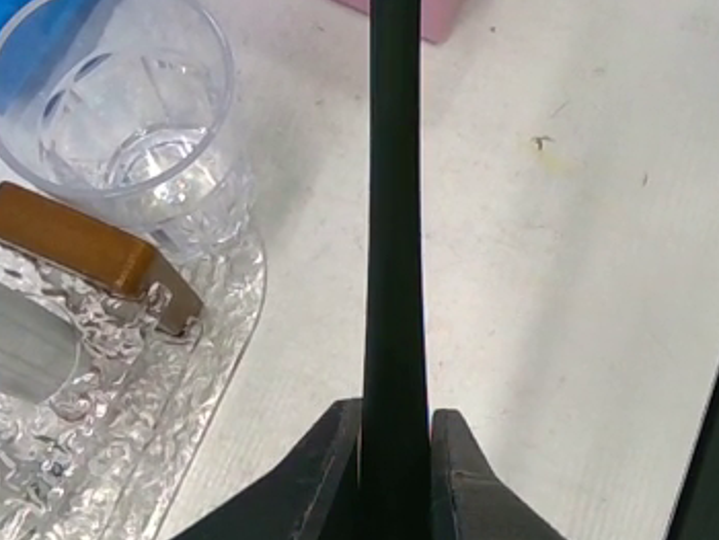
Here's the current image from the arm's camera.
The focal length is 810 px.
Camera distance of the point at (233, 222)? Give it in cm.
approximately 35.0 centimeters
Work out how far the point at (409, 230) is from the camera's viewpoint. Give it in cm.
approximately 11.3 centimeters
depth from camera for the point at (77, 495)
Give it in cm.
approximately 32.5 centimeters
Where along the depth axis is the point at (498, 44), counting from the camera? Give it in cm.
approximately 38.2 centimeters
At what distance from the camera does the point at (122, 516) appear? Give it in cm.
approximately 32.3 centimeters
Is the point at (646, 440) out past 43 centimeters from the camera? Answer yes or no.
no
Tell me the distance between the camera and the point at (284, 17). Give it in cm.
approximately 39.0 centimeters
